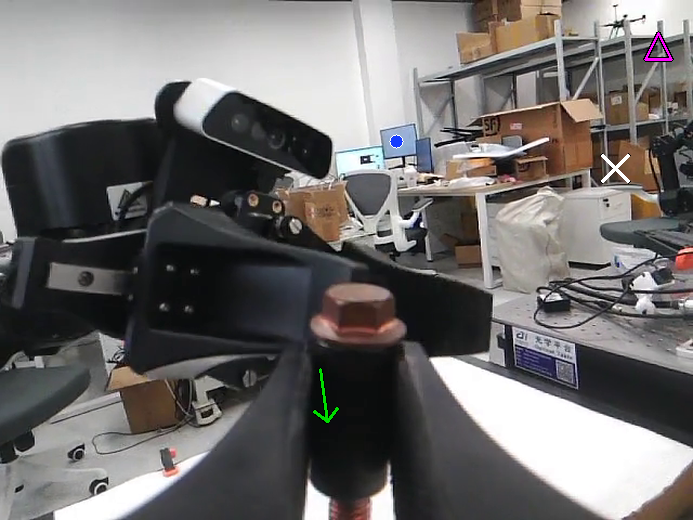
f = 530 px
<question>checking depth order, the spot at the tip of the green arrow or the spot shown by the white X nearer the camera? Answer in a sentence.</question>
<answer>That's the spot at the tip of the green arrow.</answer>
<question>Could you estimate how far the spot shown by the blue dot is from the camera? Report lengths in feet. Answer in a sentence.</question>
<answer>I'd estimate 13.9 ft.</answer>
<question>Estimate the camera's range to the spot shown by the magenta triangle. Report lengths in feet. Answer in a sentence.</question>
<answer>It's 12.4 ft away.</answer>
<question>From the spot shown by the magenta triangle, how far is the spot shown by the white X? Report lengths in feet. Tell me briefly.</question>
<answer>3.0 ft</answer>
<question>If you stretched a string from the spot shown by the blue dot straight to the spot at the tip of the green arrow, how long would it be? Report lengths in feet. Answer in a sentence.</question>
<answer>That's roughly 13.9 ft.</answer>
